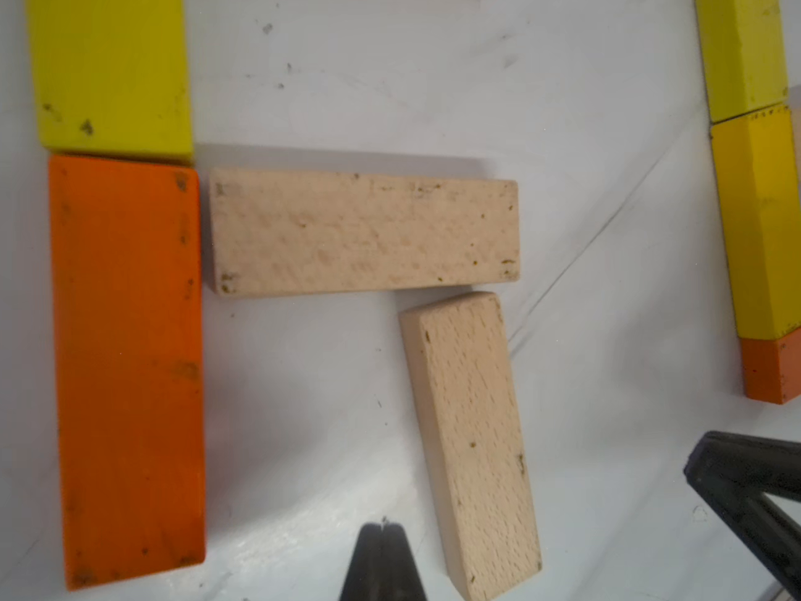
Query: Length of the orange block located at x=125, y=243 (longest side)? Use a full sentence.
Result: The actual length of the orange block located at x=125, y=243 is close to 87 millimeters.
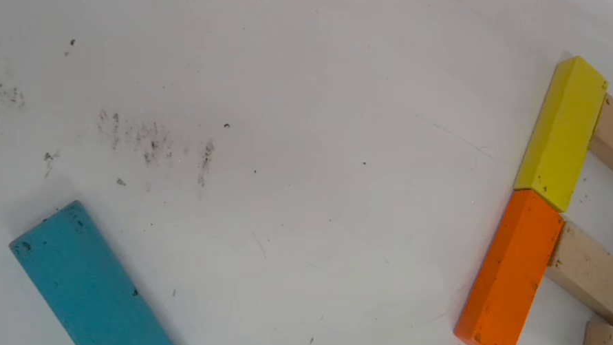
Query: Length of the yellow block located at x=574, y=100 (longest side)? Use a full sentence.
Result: The actual length of the yellow block located at x=574, y=100 is close to 87 millimeters.
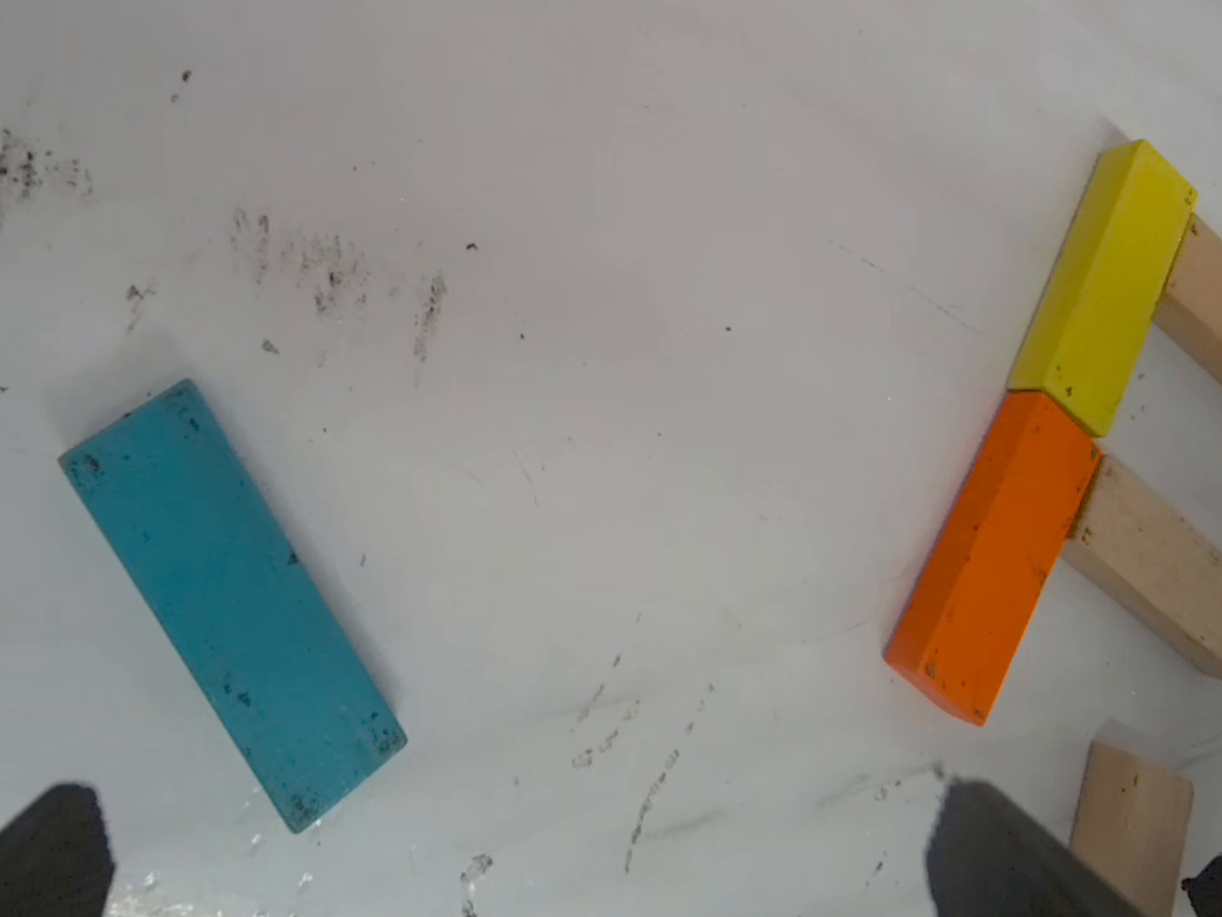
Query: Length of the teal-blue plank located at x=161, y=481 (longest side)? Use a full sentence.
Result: The actual length of the teal-blue plank located at x=161, y=481 is close to 89 millimeters.
